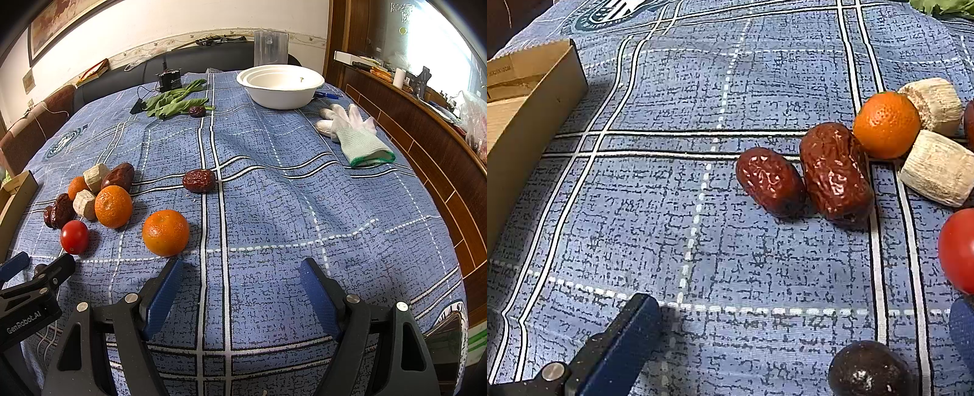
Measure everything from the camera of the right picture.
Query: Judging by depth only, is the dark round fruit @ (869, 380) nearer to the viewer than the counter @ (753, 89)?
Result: Yep
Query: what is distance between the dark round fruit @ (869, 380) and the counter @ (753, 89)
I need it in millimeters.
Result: About 152 millimeters
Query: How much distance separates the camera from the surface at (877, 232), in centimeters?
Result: About 12.1 centimeters
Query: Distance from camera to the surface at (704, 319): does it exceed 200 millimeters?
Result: Nope
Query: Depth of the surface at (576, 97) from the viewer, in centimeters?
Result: About 20.9 centimeters
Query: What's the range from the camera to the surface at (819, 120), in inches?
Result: About 6.3 inches
